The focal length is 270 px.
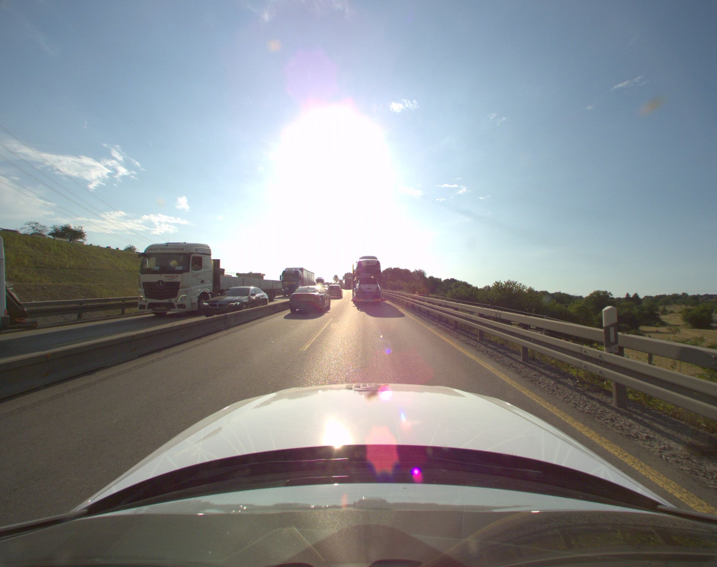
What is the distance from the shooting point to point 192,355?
5816 millimetres

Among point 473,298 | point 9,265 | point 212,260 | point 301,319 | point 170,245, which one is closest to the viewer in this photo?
point 9,265

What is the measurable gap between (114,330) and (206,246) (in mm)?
6503

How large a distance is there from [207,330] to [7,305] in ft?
14.0

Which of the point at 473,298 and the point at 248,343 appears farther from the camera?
the point at 473,298

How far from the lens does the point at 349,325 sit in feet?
32.5

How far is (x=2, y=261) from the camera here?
20.9 ft

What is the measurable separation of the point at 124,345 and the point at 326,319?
23.7 ft

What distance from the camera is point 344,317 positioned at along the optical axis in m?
12.5

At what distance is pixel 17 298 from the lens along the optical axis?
23.0 feet

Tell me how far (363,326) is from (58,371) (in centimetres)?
719

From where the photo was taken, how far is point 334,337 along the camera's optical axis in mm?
7741

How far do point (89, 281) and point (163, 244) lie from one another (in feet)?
305

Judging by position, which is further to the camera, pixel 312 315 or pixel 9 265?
pixel 312 315

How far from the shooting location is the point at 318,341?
7.23 metres

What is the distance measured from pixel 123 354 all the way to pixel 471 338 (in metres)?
8.11

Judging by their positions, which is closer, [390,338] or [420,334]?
[390,338]

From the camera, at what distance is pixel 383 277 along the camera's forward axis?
21223 mm

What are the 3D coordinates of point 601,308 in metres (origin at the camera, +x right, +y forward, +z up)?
(2.98, 3.36, -0.33)

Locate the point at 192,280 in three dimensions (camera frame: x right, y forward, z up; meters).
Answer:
(-8.40, 13.19, 0.08)

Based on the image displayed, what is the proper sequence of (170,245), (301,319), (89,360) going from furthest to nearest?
(170,245)
(301,319)
(89,360)

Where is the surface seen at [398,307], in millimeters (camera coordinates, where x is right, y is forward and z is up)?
(2302, 17544, -1669)

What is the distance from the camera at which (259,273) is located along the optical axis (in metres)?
23.2
